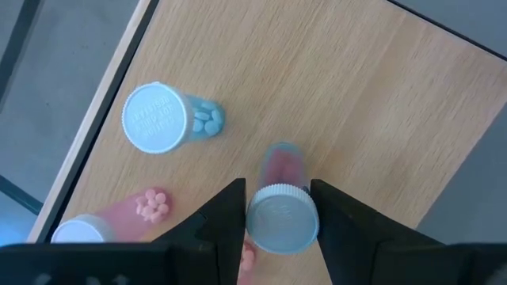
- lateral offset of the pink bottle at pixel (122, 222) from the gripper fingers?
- Left: 2.9 inches.
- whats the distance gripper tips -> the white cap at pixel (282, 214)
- 0.9 inches.
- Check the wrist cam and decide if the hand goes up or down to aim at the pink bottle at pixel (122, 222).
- Down.
